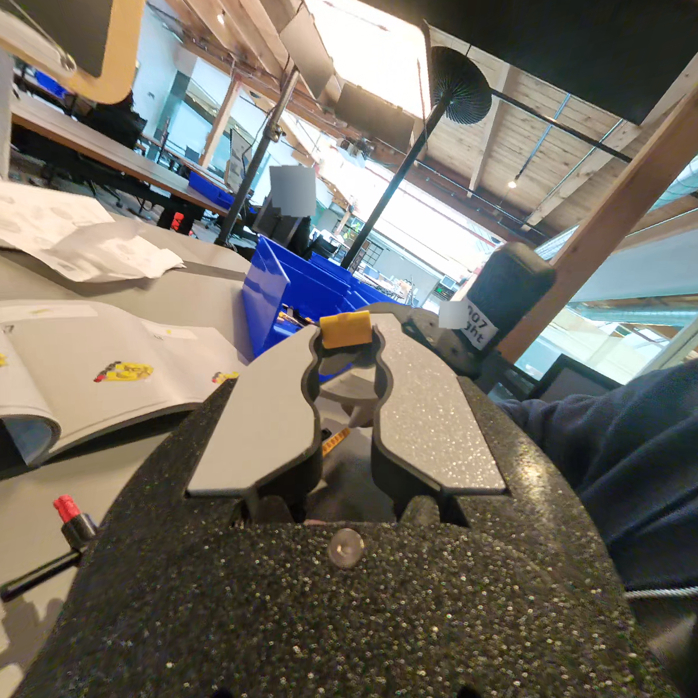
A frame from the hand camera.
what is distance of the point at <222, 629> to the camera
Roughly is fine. 4 centimeters
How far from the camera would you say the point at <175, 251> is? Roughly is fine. 51 centimeters
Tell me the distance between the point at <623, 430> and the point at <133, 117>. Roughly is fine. 436 centimeters
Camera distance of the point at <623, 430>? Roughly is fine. 29 centimeters
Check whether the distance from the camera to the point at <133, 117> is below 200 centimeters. No
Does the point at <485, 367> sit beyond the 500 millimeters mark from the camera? Yes
